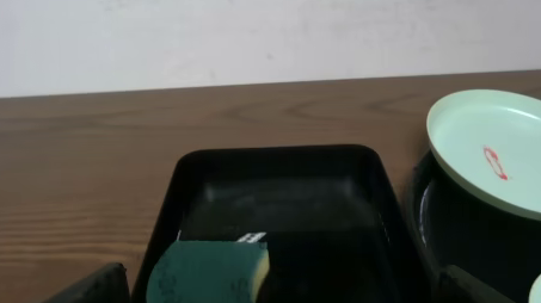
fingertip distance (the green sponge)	166 millimetres.
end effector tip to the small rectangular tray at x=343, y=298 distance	196 millimetres.
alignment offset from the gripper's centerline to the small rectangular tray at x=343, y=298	Right by 44 millimetres, down by 142 millimetres.
